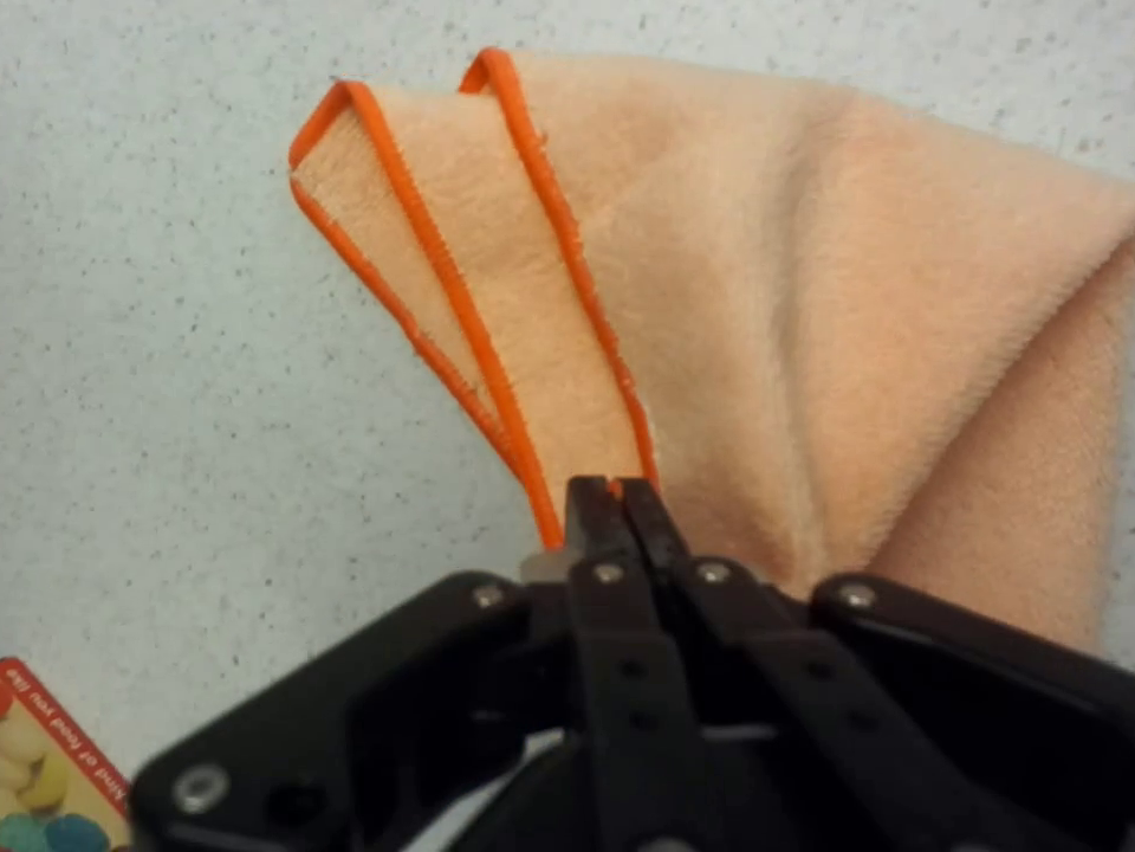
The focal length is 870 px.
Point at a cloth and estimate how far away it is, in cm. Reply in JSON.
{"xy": [752, 291], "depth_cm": 18.2}
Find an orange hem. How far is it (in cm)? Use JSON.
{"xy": [494, 72], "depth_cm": 21.0}
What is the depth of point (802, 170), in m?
0.183
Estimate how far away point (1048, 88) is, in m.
0.185
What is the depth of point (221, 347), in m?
0.265
